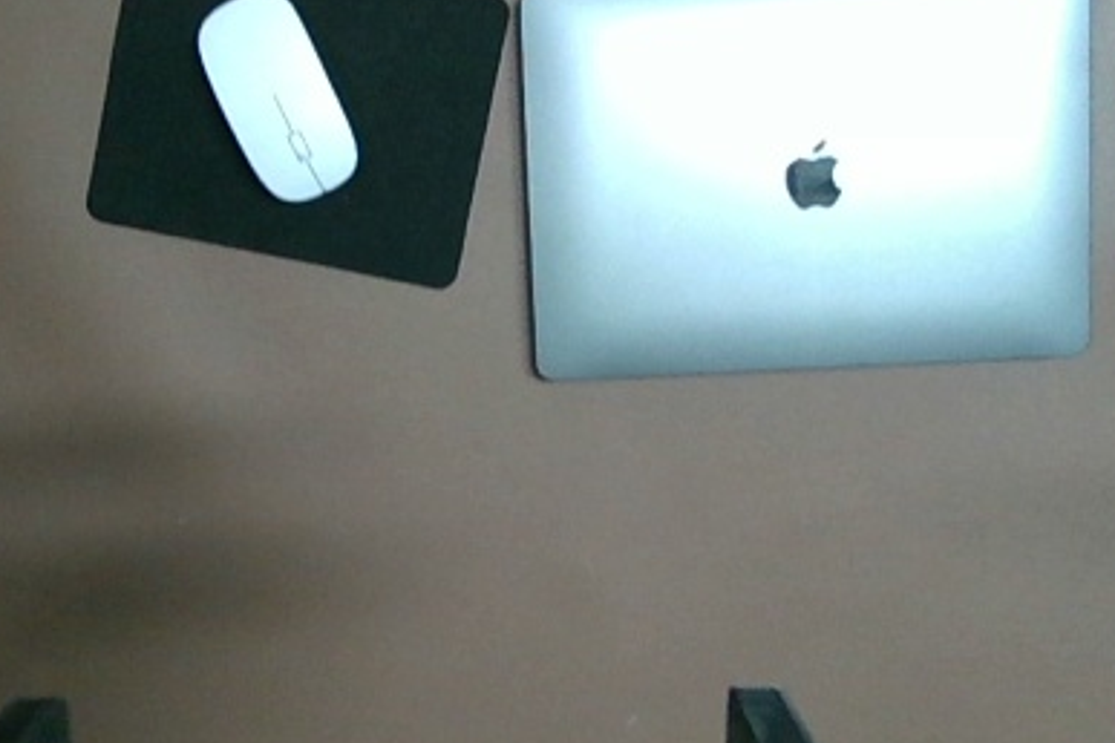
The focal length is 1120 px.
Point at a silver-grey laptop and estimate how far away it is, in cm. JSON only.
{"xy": [790, 168], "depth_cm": 59.8}
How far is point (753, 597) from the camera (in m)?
0.629
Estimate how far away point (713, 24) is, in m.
0.591
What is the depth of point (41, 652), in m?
0.638
